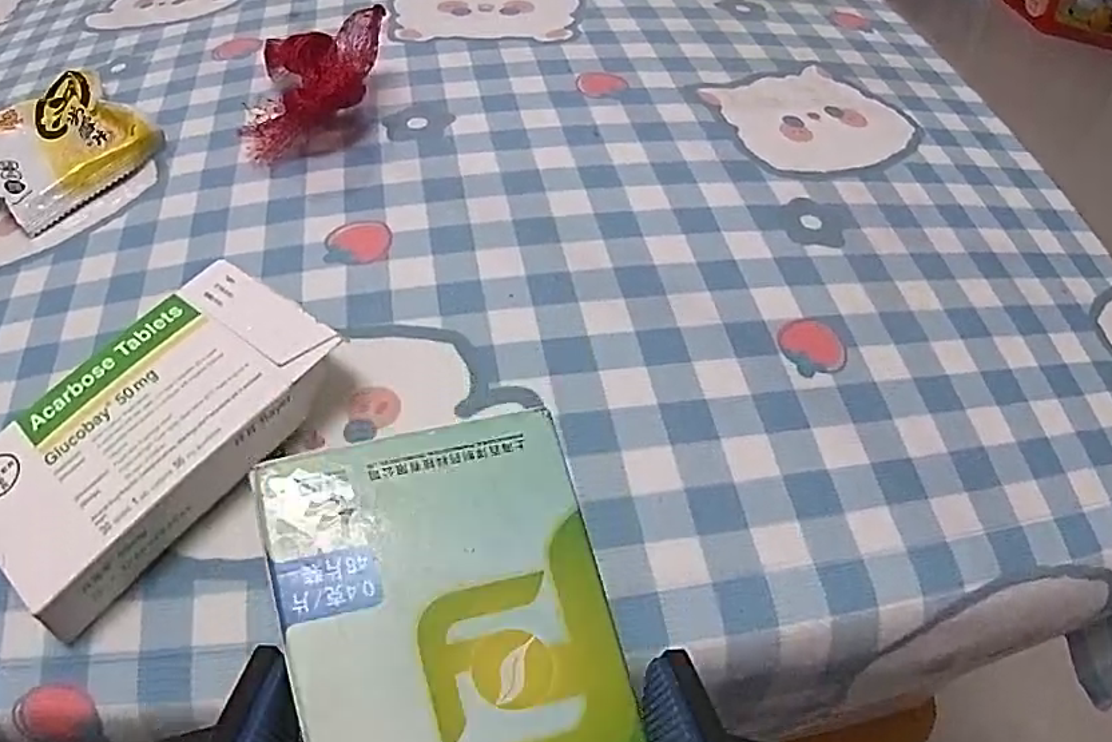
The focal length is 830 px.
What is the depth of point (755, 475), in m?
0.225
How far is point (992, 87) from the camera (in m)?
1.264
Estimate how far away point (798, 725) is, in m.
0.253
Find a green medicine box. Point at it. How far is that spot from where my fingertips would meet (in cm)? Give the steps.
Where the fingertips would meet: pixel (486, 694), depth ~ 12.9 cm
Green medicine box: pixel (455, 655), depth ~ 11.5 cm
Ahead = object depth - fingertip depth = 11.5 - 12.9 = -1.4 cm
Right of the fingertips ~ -0.5 cm
Down from the fingertips ~ -1.0 cm
Distance = sqrt(ahead**2 + right**2 + down**2) = sqrt((-1.4)**2 + (-0.5)**2 + (-1.0)**2) = 1.8 cm
